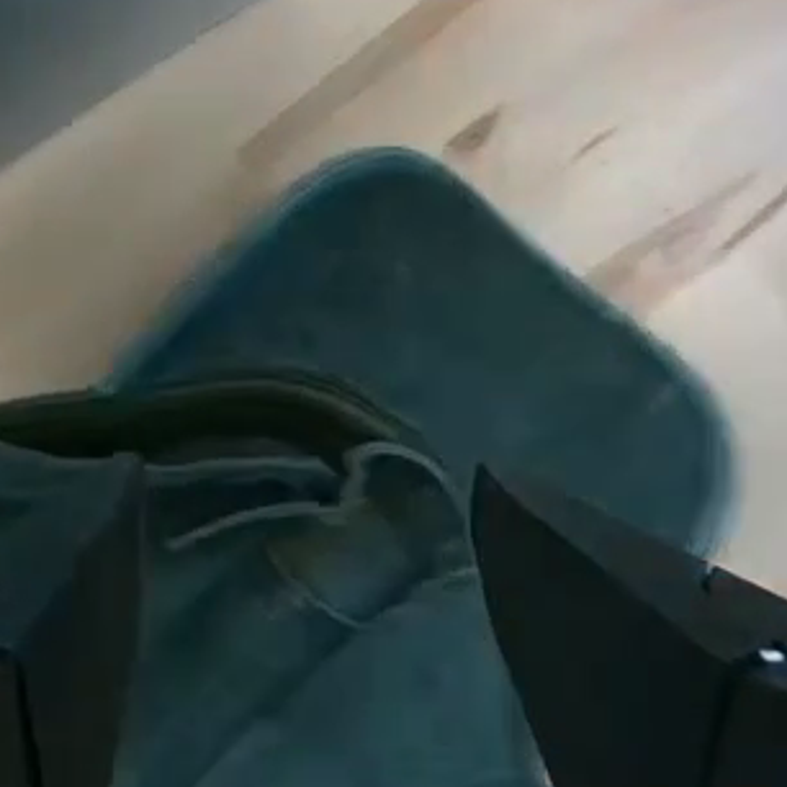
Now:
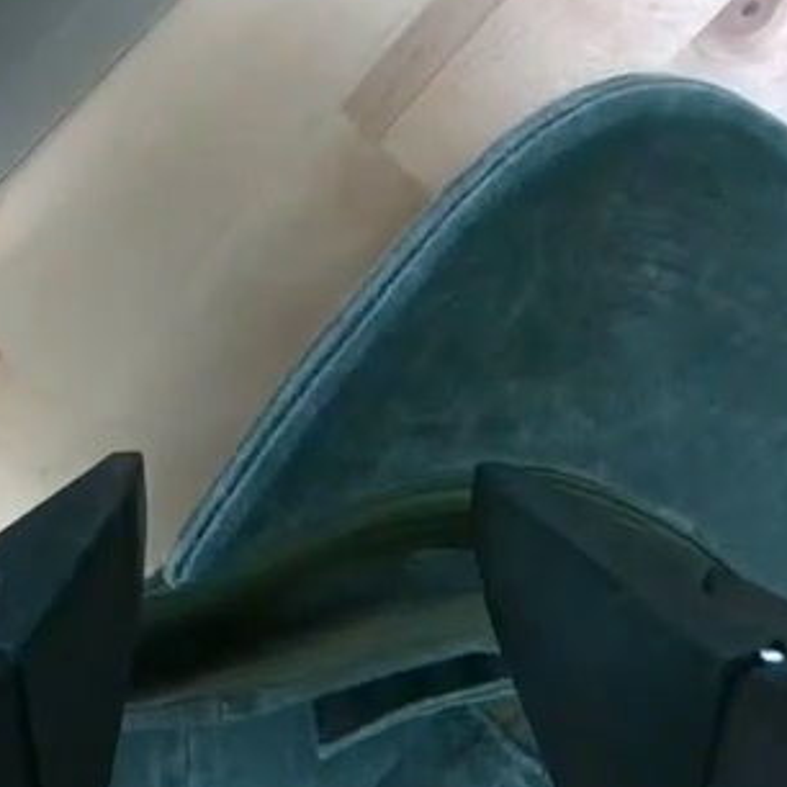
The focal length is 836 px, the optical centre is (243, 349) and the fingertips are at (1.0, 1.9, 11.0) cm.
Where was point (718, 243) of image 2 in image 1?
[440, 252]
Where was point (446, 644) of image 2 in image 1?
[257, 473]
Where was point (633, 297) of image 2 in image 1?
[389, 277]
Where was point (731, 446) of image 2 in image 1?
[444, 379]
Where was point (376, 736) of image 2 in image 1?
[209, 538]
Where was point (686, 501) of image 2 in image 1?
[416, 411]
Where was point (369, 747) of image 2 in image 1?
[204, 546]
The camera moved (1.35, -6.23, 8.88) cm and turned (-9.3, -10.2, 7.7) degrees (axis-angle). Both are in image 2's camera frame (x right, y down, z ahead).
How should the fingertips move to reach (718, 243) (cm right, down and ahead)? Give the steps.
Match in image 1: (440, 252)
Lens distortion: small
Without the rotation = (440, 252) rotated by (9.3, 10.2, -7.7) degrees = (590, 61)
Shift in y = 61 - 243 = -182 px
Pixels from centre = 61 - 349 = -288 px
Depth = (focal length * move down - pixels from centre * move ahead) / shift = (836 * (-6.23) - (-288) * 8.88) / (-182) = (-5208.28 - (-2557.44)) / (-182) = -2650.84 / (-182) = 14.6 cm
Right of the camera = (x - centre x) * depth / focal length = (718 - 243) * 14.6 / 836 = 8.3 cm
Down from the camera = (y - centre y) * depth / focal length = (243 - 349) * 14.6 / 836 = -1.9 cm
From the fingertips = (right, down, depth) - fingertips = (8.3, -1.9, 14.6) - (1.0, 1.9, 11.0) = (7.3, -3.8, 3.6) cm
Between the fingers? no
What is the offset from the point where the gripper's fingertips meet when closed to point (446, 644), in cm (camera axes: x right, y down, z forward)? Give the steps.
Match in image 1: (257, 473)
Lens distortion: small
Without the rotation = (257, 473) rotated by (9.3, 10.2, -7.7) degrees = (414, 324)
Shift in y = 324 - 644 = -320 px
Pixels from centre = 324 - 349 = -25 px
Depth = (focal length * move down - pixels from centre * move ahead) / shift = (836 * (-6.23) - (-25) * 8.88) / (-320) = (-5208.28 - (-222)) / (-320) = -4986.28 / (-320) = 15.6 cm
Right of the camera = (x - centre x) * depth / focal length = (446 - 243) * 15.6 / 836 = 3.8 cm
Down from the camera = (y - centre y) * depth / focal length = (644 - 349) * 15.6 / 836 = 5.5 cm
From the fingertips = (right, down, depth) - fingertips = (3.8, 5.5, 15.6) - (1.0, 1.9, 11.0) = (2.8, 3.6, 4.6) cm
Between the fingers? no
